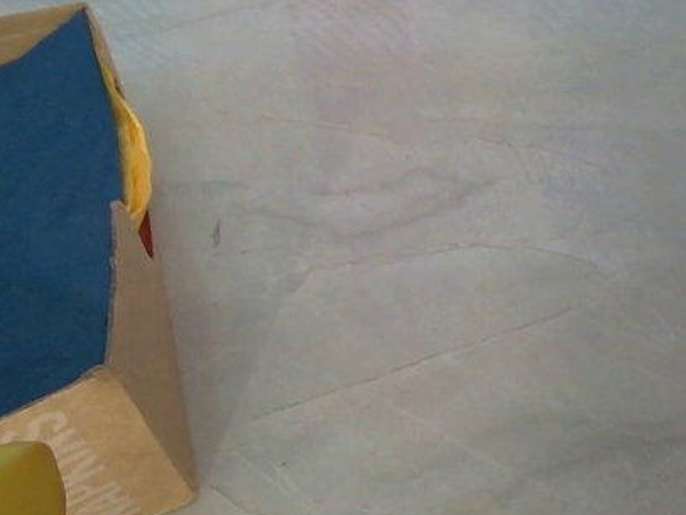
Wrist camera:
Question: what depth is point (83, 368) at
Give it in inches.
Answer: The camera is 5.6 in from point (83, 368).

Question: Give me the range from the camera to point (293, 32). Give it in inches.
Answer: It's 14.4 in away.

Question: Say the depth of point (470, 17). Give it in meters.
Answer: 0.354 m, roughly.

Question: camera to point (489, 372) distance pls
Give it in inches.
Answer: Estimated at 7.4 in.

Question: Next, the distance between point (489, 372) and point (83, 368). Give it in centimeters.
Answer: Somewhere around 10.7 cm.

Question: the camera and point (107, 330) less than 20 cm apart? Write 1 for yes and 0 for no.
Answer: 1

